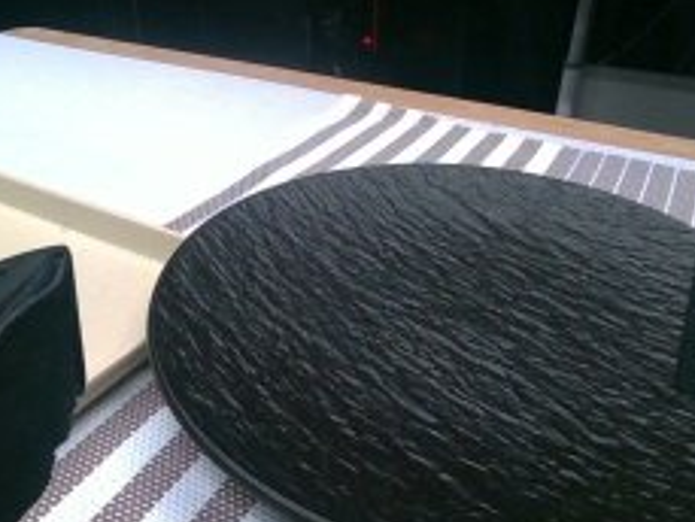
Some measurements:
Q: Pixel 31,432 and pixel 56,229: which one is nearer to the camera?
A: Closer: pixel 31,432
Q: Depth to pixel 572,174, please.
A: The depth is 36.2 cm.
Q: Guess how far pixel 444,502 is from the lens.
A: Around 15.8 cm.
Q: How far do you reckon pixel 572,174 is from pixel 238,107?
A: Somewhere around 22.4 cm.
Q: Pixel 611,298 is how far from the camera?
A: The depth is 24.4 cm.
